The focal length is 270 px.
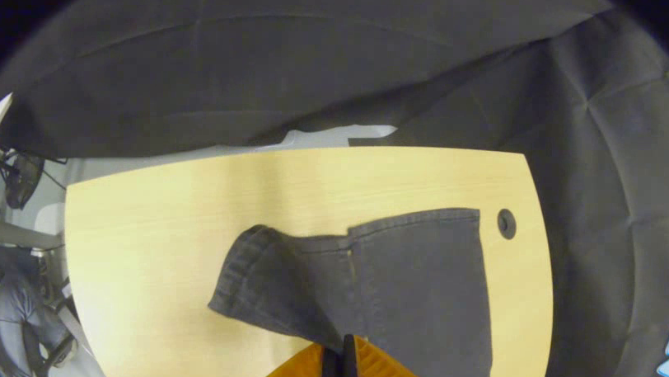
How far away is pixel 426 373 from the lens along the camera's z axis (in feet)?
0.85

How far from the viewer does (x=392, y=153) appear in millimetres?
372

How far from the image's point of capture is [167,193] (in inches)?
10.55

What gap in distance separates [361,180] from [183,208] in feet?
0.73

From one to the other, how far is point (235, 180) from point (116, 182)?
6.45 inches

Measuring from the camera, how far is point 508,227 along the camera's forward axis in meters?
0.39

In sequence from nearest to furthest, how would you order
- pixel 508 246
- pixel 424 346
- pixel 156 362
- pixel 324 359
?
1. pixel 324 359
2. pixel 156 362
3. pixel 424 346
4. pixel 508 246

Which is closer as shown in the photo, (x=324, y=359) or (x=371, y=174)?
(x=324, y=359)

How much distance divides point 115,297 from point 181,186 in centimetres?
17.7

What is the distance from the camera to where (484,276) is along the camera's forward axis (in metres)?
0.34

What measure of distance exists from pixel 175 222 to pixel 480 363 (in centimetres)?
49.7

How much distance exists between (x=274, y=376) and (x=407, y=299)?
25.7 centimetres

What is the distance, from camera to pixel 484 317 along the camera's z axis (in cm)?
31.2

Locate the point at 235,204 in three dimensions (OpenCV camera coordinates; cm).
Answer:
(-11.4, 1.9, 28.7)

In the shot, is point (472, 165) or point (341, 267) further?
point (472, 165)

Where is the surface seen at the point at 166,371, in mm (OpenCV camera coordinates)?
(-204, 234, 190)

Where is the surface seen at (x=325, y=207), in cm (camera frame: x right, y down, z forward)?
(-1.1, 2.6, 31.6)

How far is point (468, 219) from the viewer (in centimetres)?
36.4

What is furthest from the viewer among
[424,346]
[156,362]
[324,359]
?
[424,346]

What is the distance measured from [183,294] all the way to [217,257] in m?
0.06

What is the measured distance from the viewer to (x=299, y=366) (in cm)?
9.0

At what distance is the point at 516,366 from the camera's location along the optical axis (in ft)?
0.98
